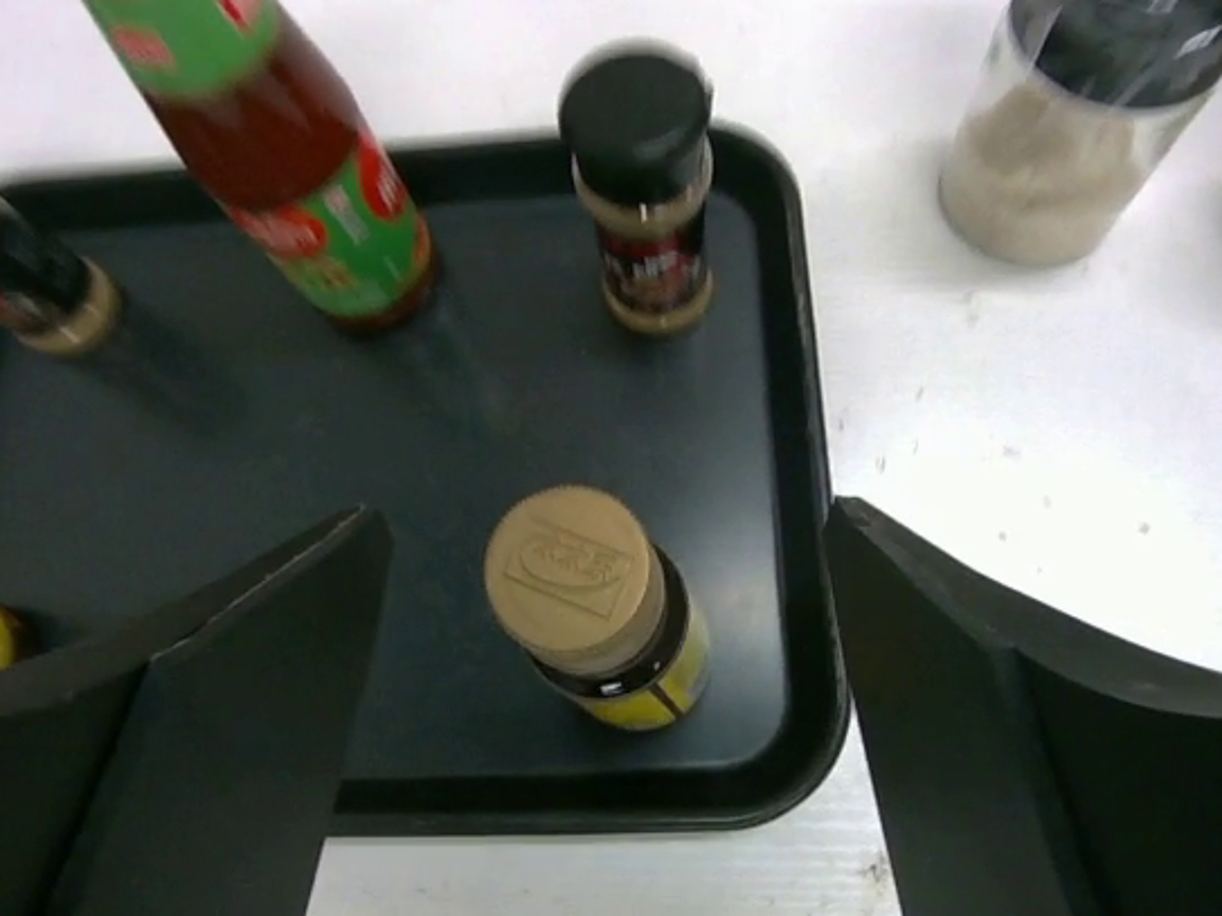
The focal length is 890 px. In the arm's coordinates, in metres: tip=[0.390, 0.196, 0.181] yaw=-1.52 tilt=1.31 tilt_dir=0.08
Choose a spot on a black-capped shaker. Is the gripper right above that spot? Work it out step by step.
Black-capped shaker: at (1092, 86)
Where the gripper would land: (604, 523)
Offset right in the picture ≈ 0.127 m
Offset up in the picture ≈ 0.134 m
Picture right, in the arm's axes = (cos(yaw), sin(yaw)) = (cos(-1.52), sin(-1.52)) = (0.051, -0.999)
Picture up, in the arm's axes = (-sin(yaw), cos(yaw)) = (0.999, 0.051)
Move = offset right · picture right + offset up · picture up = 0.127 · (0.051, -0.999) + 0.134 · (0.999, 0.051) = (0.140, -0.120) m
Goal = tip + move = (0.390, 0.196) + (0.140, -0.120) = (0.530, 0.076) m
Length of the move = √(0.140² + (-0.120)²) = 0.184 m
Lined up (within 0.02 m)? 0.184 ≥ 0.02, so no
